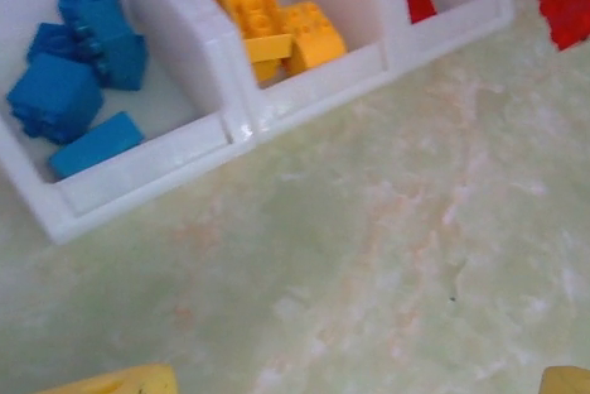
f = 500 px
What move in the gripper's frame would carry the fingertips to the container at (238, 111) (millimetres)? Left 70 mm, then down 20 mm, then forward 204 mm.
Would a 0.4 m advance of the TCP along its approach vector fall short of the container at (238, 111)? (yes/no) No.
